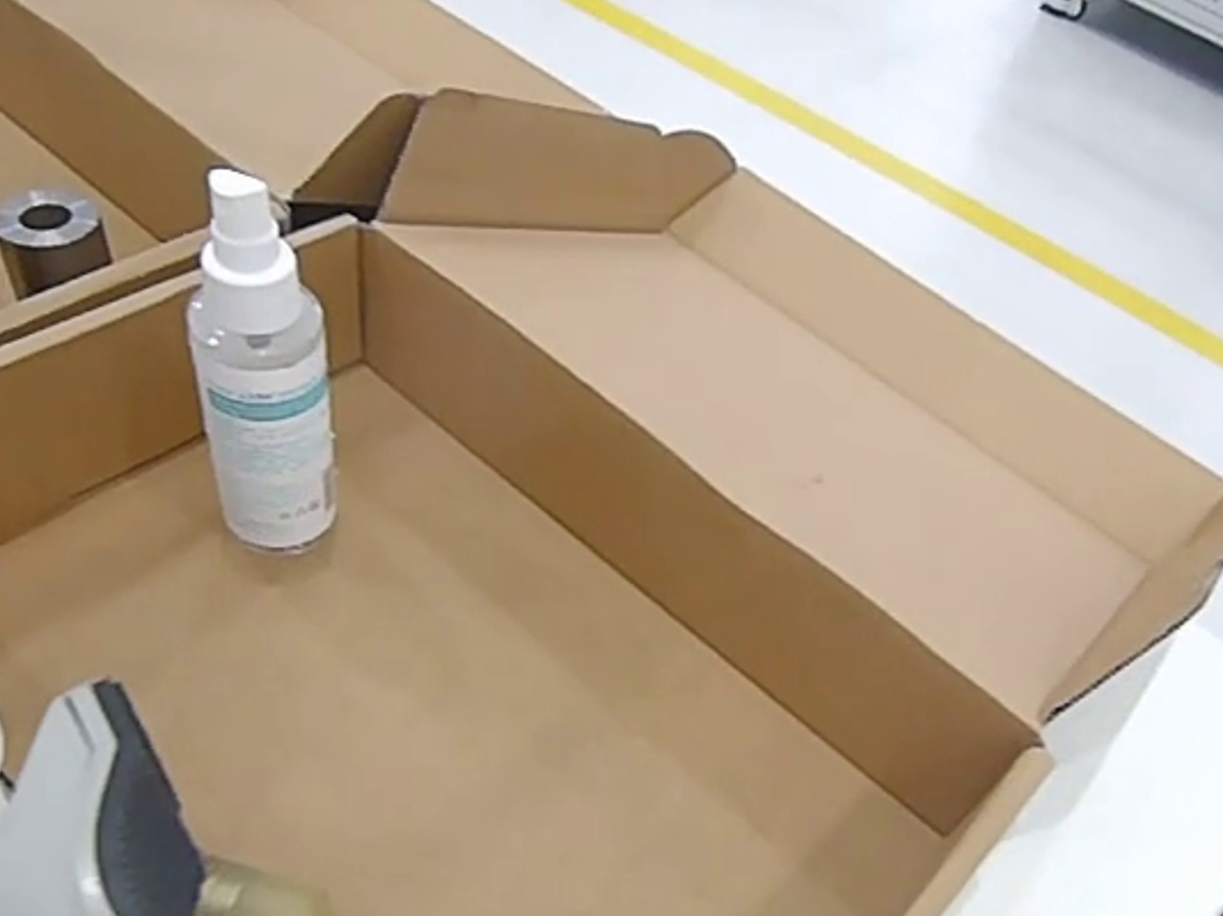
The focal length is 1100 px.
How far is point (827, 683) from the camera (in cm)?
39.0
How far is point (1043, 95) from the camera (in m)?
2.427
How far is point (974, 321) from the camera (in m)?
0.568
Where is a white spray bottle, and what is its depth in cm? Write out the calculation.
Location: (255, 326)
Edges: (196, 365), (326, 355)
Size in the image = √((326 - 196)² + (365 - 355)²) = 130 px
True size ≈ 3.9 cm
Depth = focal length × true size / size in the image = 1100 × 3.9 / 130 = 33.0 cm
